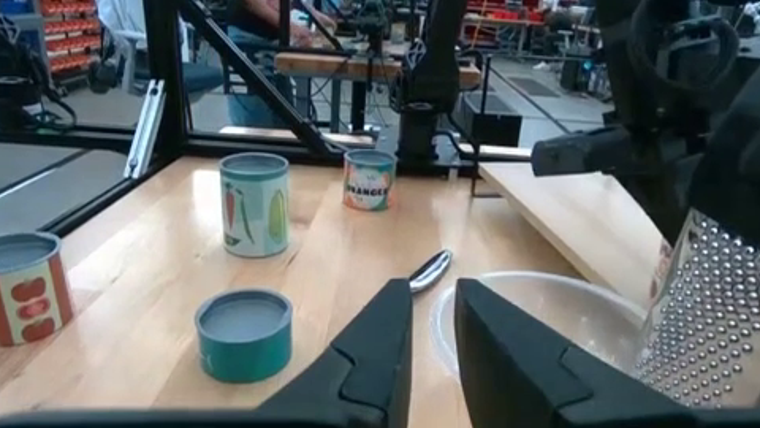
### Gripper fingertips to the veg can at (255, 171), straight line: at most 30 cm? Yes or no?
No.

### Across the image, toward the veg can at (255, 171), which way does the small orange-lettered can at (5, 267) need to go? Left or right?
Right.

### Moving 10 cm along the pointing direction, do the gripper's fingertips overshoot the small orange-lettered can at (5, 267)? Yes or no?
No.

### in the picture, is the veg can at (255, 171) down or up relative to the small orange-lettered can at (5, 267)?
Up.

